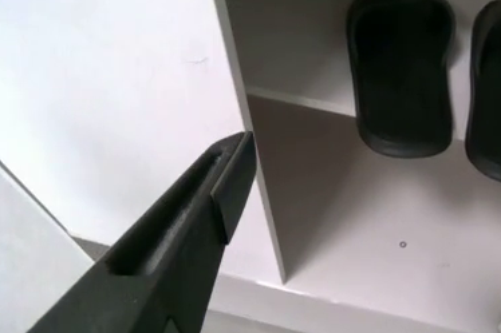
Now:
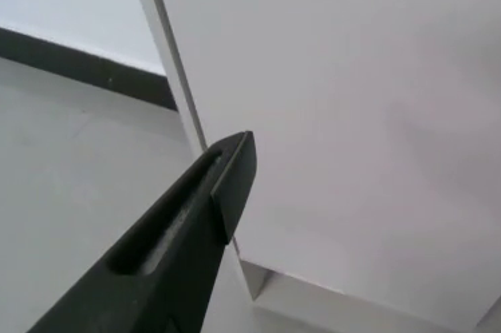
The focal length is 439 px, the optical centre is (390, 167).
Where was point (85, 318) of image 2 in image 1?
on the gripper
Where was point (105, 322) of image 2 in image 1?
on the gripper
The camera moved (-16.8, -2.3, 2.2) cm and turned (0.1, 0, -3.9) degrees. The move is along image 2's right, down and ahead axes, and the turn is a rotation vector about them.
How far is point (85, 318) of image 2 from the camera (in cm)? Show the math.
Same point in image 1: it moves with the camera, so can't triangulate
Depth by eye ≈ 6.5 cm
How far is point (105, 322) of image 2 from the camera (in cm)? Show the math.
Same point in image 1: it moves with the camera, so can't triangulate
Depth by eye ≈ 6.5 cm
